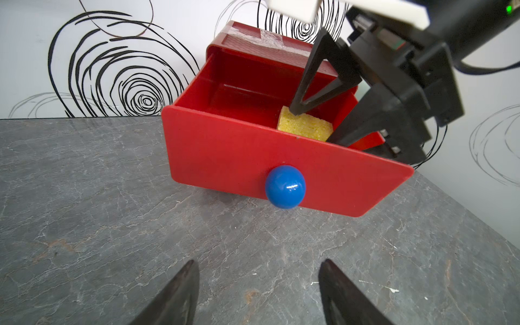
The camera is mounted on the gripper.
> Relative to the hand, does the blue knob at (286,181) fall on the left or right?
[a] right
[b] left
a
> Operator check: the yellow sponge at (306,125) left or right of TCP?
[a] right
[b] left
a
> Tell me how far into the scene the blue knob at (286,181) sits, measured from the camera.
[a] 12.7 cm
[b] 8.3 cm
a
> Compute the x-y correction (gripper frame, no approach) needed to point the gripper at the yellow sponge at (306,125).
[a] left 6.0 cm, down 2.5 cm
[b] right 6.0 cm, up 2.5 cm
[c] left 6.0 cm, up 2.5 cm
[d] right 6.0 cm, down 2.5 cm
b
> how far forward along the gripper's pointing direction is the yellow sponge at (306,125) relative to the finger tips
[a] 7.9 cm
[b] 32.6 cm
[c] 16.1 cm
c
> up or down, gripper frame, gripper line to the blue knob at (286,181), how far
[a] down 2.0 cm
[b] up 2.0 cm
b
